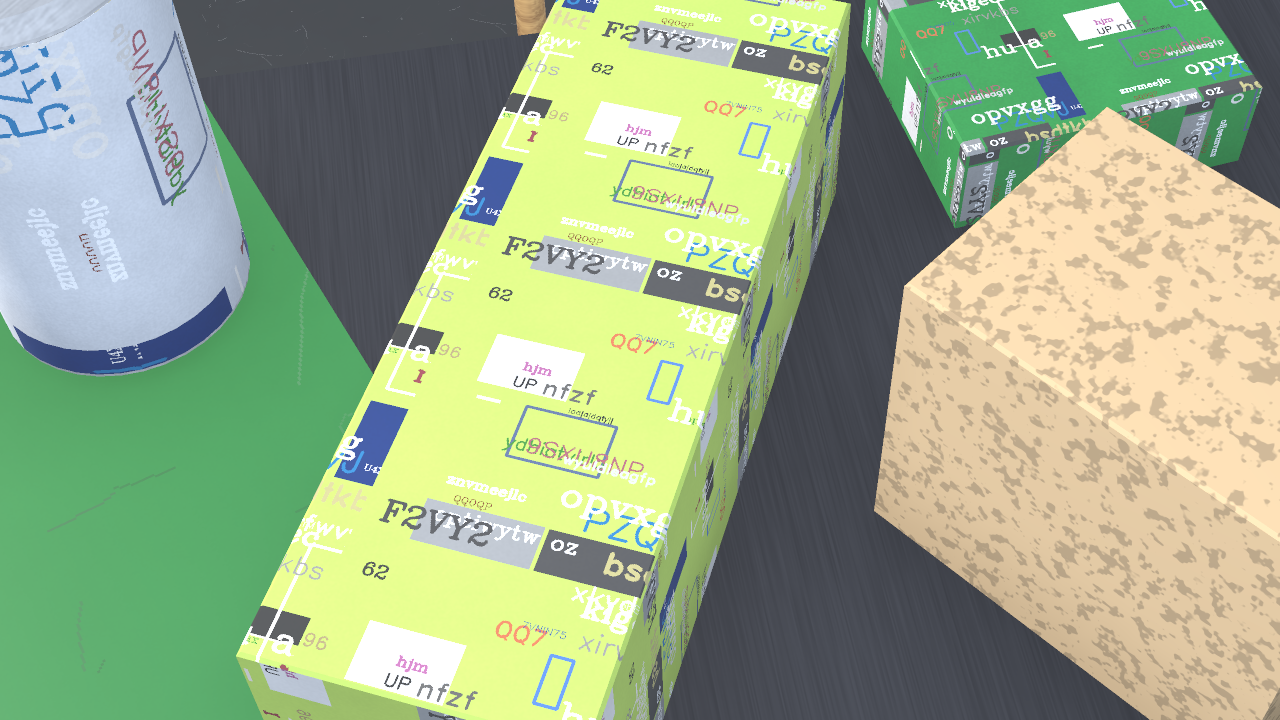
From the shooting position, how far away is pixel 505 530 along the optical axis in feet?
1.193

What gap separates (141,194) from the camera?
16.98 inches

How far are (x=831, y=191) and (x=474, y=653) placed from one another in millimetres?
201

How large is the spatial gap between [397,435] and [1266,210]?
18.8cm

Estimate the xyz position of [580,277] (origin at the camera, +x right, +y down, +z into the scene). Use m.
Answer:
(-0.013, -0.018, 0.402)

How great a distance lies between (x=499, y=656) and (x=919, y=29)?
24.0 cm

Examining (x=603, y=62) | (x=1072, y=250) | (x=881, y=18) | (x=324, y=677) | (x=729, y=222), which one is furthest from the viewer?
(x=881, y=18)

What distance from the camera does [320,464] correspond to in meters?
0.460

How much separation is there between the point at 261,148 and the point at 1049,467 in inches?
10.12

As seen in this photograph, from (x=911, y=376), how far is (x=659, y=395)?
0.186ft

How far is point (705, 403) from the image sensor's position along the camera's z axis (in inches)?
14.99

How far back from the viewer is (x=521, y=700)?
1.120 ft

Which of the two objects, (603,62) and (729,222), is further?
(603,62)

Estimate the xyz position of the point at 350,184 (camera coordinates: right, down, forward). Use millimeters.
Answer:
(-82, -49, 517)

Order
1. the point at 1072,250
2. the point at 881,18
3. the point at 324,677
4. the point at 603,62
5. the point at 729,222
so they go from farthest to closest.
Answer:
the point at 881,18, the point at 603,62, the point at 729,222, the point at 1072,250, the point at 324,677

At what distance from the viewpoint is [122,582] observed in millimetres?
441

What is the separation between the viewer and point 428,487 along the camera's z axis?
14.58 inches

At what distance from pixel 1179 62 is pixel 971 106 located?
59mm

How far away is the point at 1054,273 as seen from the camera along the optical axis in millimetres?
377

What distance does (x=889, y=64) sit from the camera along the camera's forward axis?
0.521 meters

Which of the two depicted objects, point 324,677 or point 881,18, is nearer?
point 324,677

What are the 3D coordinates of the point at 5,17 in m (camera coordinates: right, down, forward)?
(-0.132, -0.071, 0.383)

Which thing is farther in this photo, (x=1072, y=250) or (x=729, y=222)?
(x=729, y=222)
